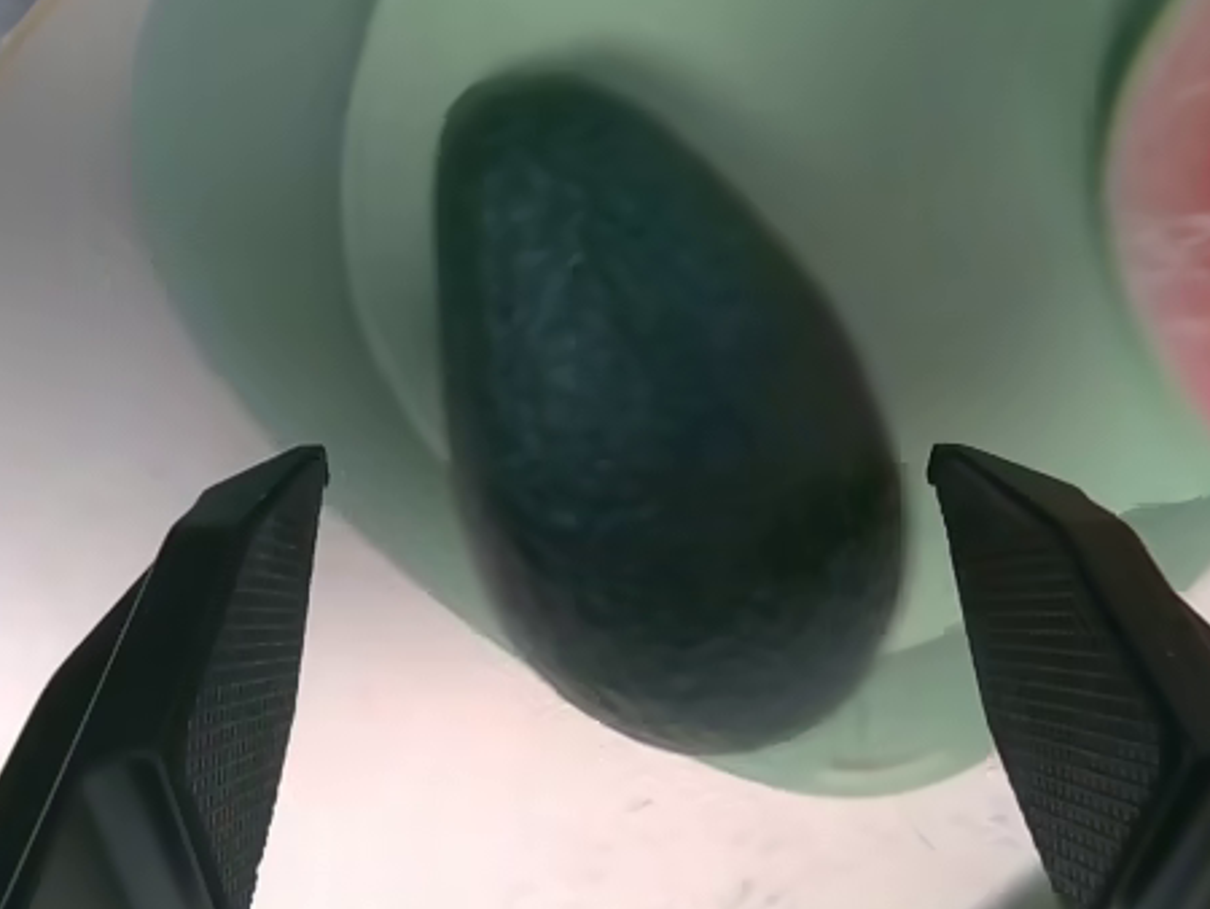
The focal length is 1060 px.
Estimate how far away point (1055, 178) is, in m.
0.177
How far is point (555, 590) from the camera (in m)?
0.140
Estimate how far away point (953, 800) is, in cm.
20.5
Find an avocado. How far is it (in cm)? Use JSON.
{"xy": [665, 445], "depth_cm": 13.1}
